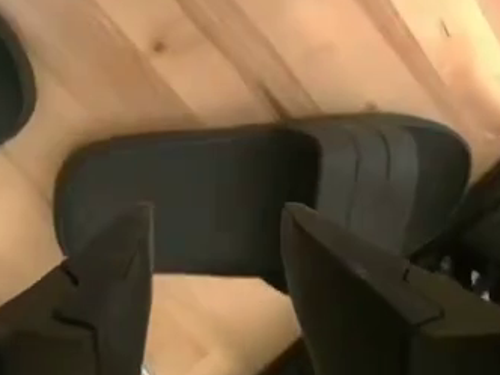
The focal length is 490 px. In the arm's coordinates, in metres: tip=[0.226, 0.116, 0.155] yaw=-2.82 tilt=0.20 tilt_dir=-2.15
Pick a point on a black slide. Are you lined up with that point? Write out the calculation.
Black slide: at (268, 193)
Spot straight below the gripper: (155, 104)
Error right in the image: about 0.060 m
Error up in the image: about -0.047 m
Image right, in the arm's axes = (cos(yaw), sin(yaw)) = (cos(-2.82), sin(-2.82)) = (-0.949, -0.316)
Image up, in the arm's axes = (-sin(yaw), cos(yaw)) = (0.316, -0.949)
Move = error right * image right + error up * image up = 0.060 * (-0.949, -0.316) + (-0.047) * (0.316, -0.949) = (-0.072, 0.026) m
Target = tip + move = (0.226, 0.116) + (-0.072, 0.026) = (0.154, 0.142) m
Length of the move = sqrt((-0.072)^2 + 0.026^2) = 0.077 m
Lined up (within 0.02 m)? 0.077 >= 0.02, so no
